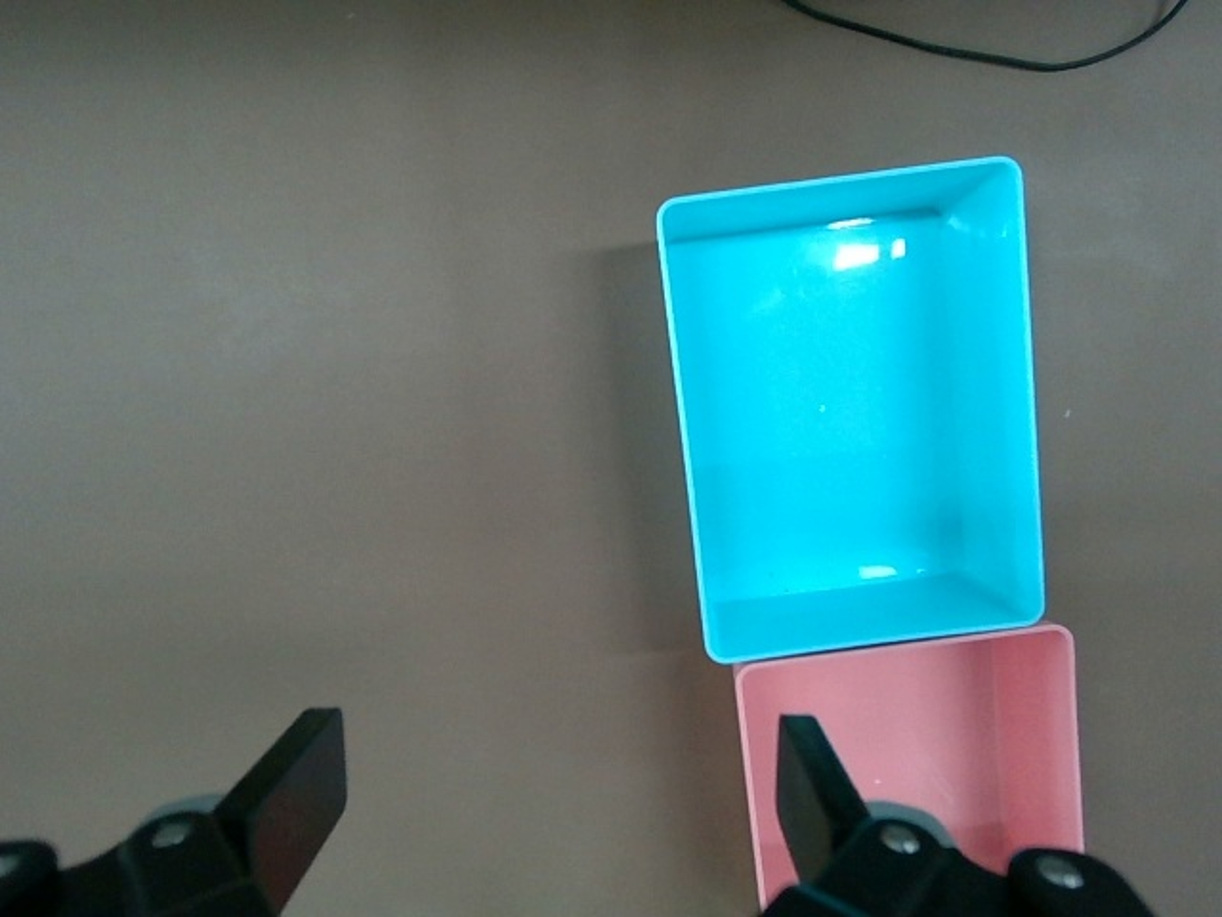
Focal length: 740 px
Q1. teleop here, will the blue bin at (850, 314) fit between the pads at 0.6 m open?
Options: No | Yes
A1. Yes

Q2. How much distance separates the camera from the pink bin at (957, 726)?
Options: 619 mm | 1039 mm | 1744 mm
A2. 619 mm

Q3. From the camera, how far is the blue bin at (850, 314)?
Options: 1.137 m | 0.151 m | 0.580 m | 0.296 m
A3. 0.580 m

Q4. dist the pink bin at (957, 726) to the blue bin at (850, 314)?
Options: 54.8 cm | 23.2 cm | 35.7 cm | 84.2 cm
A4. 35.7 cm

